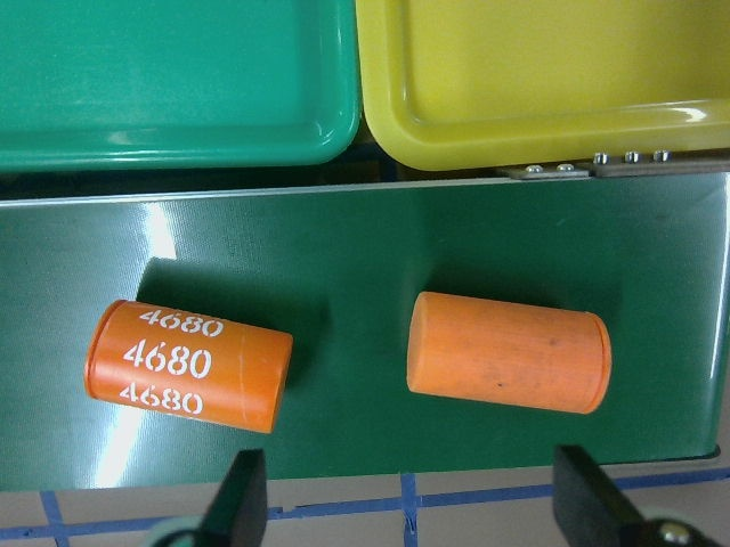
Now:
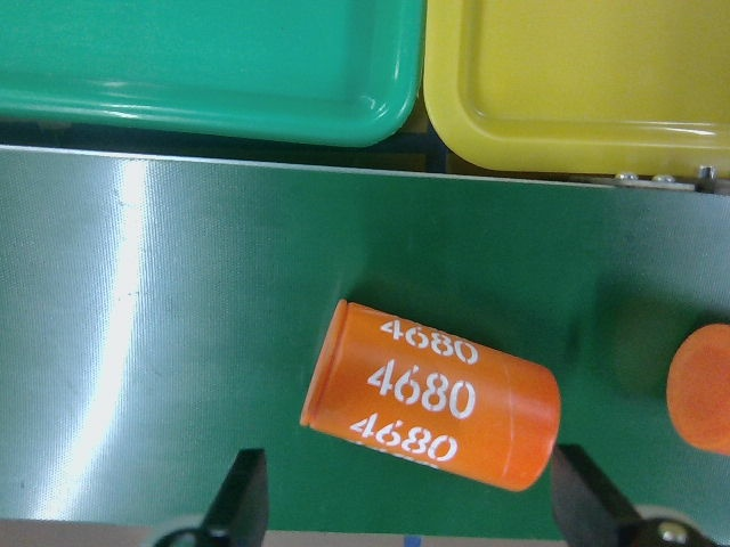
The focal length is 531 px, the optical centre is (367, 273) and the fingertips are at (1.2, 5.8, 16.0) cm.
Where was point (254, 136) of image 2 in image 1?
[230, 166]
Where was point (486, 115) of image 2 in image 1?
[424, 122]
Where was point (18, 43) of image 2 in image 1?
[29, 108]
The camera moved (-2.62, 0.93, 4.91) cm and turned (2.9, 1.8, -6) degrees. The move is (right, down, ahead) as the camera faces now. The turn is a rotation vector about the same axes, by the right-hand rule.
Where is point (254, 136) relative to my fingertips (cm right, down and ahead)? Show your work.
In image 1: (230, 166)
Lens distortion: small
With the camera's turn undone = (230, 166) rotated by (-2.9, -1.8, 6) degrees = (224, 178)
Parallax in y = 178 - 136 = 42 px
Pixels from centre = 178 - 273 = -95 px
Depth = (focal length * move down - pixels from centre * move ahead) / parallax = (531 * 0.93 - (-95) * 4.91) / 42 = (493.83 - (-466.45)) / 42 = 960.28 / 42 = 22.9 cm
Right of the camera = (x - centre x) * depth / focal length = (254 - 367) * 22.9 / 531 = -4.9 cm
Down from the camera = (y - centre y) * depth / focal length = (136 - 273) * 22.9 / 531 = -5.9 cm
From the fingertips = (right, down, depth) - fingertips = (-4.9, -5.9, 22.9) - (1.2, 5.8, 16.0) = (-6.1, -11.7, 6.9) cm
Between the fingers? no
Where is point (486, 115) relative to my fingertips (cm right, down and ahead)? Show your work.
In image 1: (424, 122)
Lens distortion: small
With the camera's turn undone = (424, 122) rotated by (-2.9, -1.8, 6) degrees = (420, 157)
Parallax in x = 420 - 486 = -66 px
Pixels from centre = 420 - 367 = 53 px
Depth = (focal length * move right - pixels from centre * move ahead) / parallax = (531 * (-2.62) - 53 * 4.91) / (-66) = (-1391.22 - 260.23) / (-66) = -1651.45 / (-66) = 25.0 cm
Right of the camera = (x - centre x) * depth / focal length = (486 - 367) * 25.0 / 531 = 5.6 cm
Down from the camera = (y - centre y) * depth / focal length = (115 - 273) * 25.0 / 531 = -7.4 cm
From the fingertips = (right, down, depth) - fingertips = (5.6, -7.4, 25.0) - (1.2, 5.8, 16.0) = (4.4, -13.2, 9.0) cm
Between the fingers? no
